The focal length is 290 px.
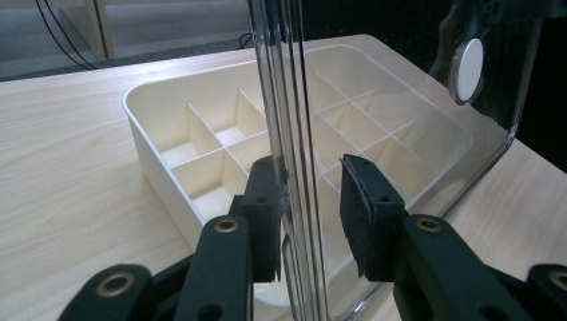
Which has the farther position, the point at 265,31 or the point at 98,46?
the point at 98,46

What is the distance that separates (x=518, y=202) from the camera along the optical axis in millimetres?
384

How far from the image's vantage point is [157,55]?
1424 millimetres

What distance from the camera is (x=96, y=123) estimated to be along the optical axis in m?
0.287

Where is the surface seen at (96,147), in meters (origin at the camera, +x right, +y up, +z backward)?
(-0.174, 0.012, -0.269)

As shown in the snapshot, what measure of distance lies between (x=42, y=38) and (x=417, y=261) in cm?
175.0

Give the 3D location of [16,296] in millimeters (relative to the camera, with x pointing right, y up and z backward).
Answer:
(-171, -87, -185)

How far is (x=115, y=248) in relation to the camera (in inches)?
8.58

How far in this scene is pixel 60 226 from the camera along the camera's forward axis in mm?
218

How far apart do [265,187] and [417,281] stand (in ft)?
0.150

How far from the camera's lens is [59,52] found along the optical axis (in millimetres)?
1266

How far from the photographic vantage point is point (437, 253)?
6.2 cm

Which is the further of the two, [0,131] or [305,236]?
[0,131]

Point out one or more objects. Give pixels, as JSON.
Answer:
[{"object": "clear lid", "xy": [294, 134]}]

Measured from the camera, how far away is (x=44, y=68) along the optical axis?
119.2cm

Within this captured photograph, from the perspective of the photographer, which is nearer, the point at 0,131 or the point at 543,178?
the point at 0,131

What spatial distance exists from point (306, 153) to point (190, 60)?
362mm

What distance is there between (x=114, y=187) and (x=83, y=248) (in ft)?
0.180
